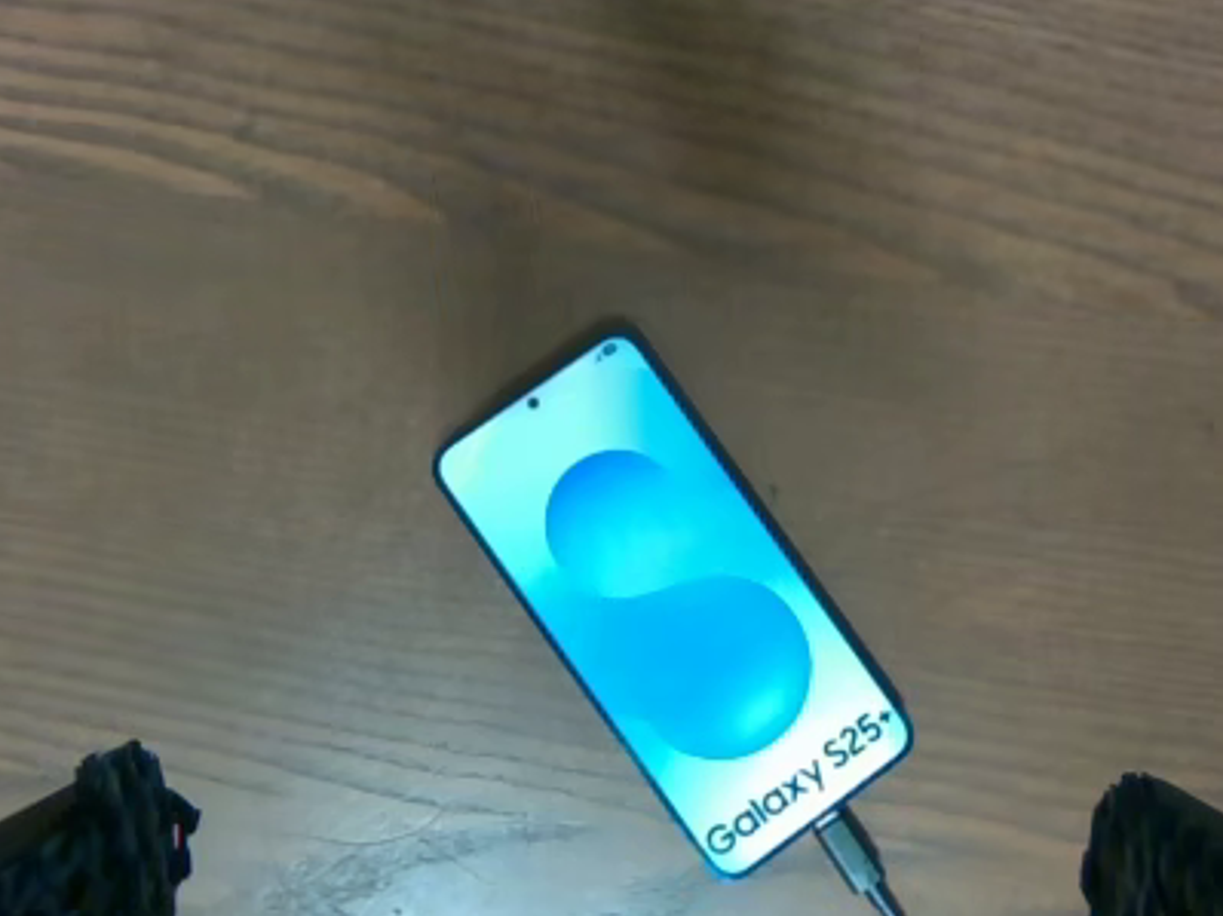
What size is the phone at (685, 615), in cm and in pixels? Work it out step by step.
Real size ≈ 16.1 cm
Opposite edges: (519, 381), (826, 813)
Apparent size = √((826 − 519)² + (813 − 381)²) = 530 px
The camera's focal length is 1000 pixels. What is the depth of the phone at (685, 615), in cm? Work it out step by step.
Depth = focal length × real size ÷ apparent size = 1000 × 16.1 ÷ 530 = 30.4 cm
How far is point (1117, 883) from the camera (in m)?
0.10
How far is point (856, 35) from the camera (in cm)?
32.9
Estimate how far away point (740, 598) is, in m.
0.30
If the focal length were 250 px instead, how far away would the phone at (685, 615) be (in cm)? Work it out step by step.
Depth = focal length × real size ÷ apparent size = 250 × 16.1 ÷ 530 = 7.6 cm
